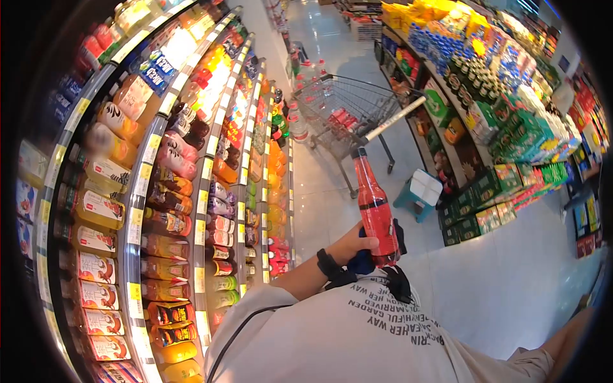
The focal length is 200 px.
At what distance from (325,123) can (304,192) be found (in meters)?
0.678

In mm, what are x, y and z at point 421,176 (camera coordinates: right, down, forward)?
(759, -143, 1270)

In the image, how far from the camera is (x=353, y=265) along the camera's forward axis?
15.30 inches

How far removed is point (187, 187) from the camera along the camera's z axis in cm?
56.3

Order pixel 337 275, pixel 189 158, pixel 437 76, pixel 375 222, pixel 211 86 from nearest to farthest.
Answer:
pixel 375 222
pixel 337 275
pixel 189 158
pixel 211 86
pixel 437 76

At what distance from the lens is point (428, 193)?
4.047 ft

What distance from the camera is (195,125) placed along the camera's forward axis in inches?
25.15

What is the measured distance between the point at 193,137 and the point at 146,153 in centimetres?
29.7

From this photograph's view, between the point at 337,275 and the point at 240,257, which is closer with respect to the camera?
the point at 337,275

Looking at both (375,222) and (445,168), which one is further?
(445,168)

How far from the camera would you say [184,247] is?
0.504 metres

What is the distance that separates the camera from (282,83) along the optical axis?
159.5 centimetres

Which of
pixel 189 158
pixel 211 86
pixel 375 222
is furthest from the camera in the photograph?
pixel 211 86

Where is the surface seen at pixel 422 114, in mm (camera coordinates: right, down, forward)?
(1017, -779, 1570)

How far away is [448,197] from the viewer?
1257mm

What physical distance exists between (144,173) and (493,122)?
4.598 ft

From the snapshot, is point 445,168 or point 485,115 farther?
point 445,168

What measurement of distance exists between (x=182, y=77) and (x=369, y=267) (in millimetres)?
790

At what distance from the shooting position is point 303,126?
1722 millimetres

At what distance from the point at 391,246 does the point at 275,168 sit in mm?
1242

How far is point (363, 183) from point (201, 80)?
80.1 cm

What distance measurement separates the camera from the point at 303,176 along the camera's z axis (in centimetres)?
183.0

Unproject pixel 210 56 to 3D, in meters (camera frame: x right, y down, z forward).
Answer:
(-0.506, -0.664, 0.652)
